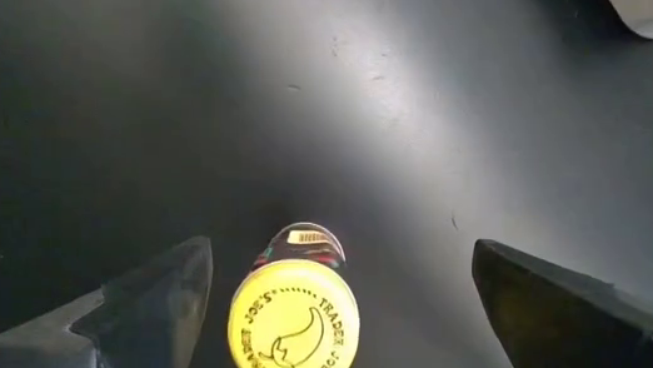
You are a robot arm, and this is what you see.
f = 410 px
The yellow-lidded jar at 292,324 and the surface at 507,59: which one is nearer to the camera? Answer: the yellow-lidded jar at 292,324
distance from camera to the surface at 283,164? Answer: ~0.251 m
Is the distance from the camera to the surface at 574,190 smaller than the distance from the camera to the surface at 333,274? Answer: nope
